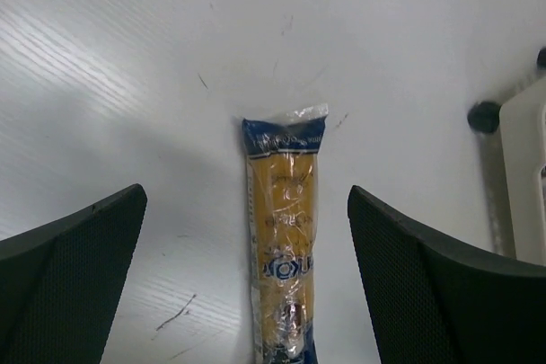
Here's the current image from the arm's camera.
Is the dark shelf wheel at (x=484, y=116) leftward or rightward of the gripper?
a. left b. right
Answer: b. right
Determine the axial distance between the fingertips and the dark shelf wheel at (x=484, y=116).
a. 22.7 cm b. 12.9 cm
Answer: a. 22.7 cm
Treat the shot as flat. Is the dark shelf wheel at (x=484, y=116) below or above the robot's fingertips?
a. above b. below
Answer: a. above
